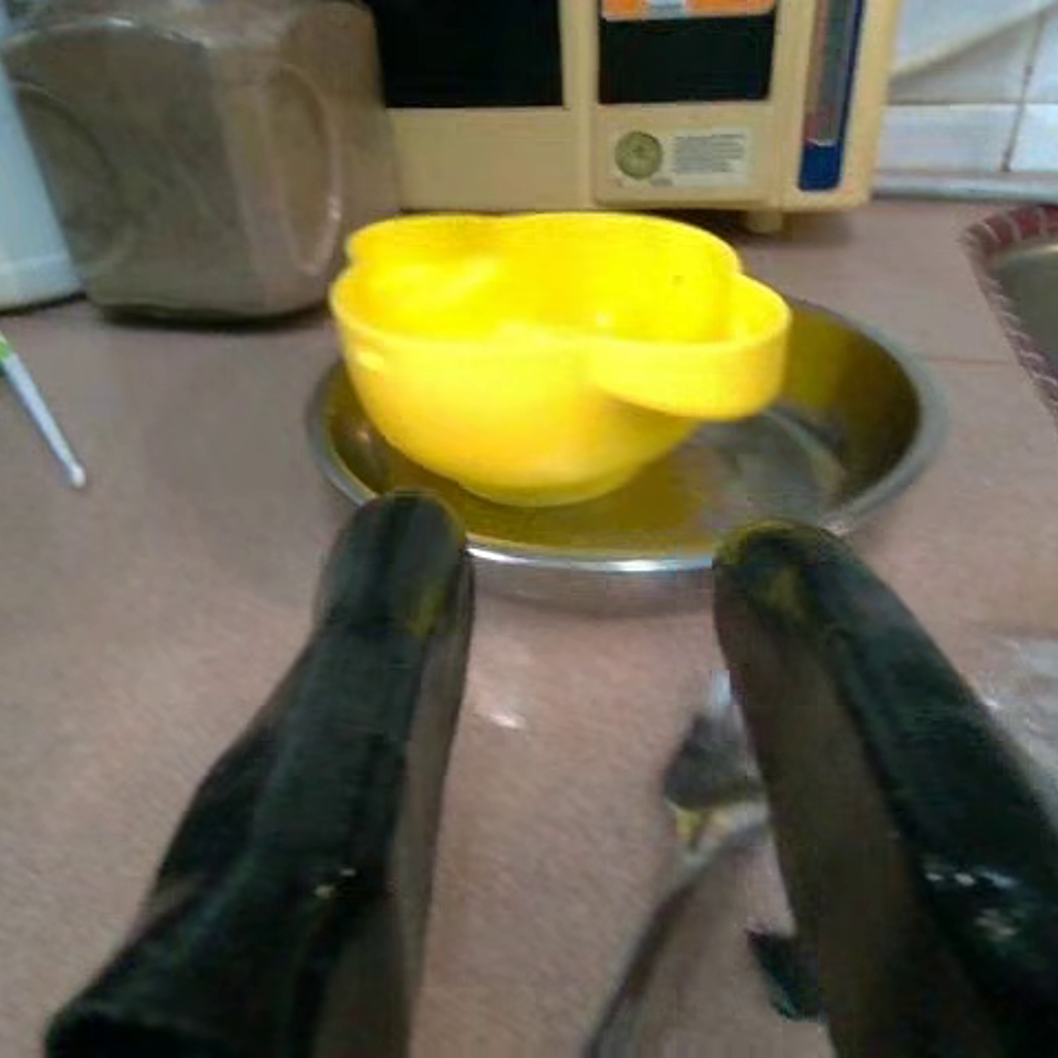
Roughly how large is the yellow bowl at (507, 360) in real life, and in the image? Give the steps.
True size: about 10.2 cm
Endpoints: (347, 360), (783, 360)
Apparent size = 783 - 347 = 436 px
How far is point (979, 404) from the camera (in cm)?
28.8
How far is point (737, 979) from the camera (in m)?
0.137
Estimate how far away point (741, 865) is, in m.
0.154
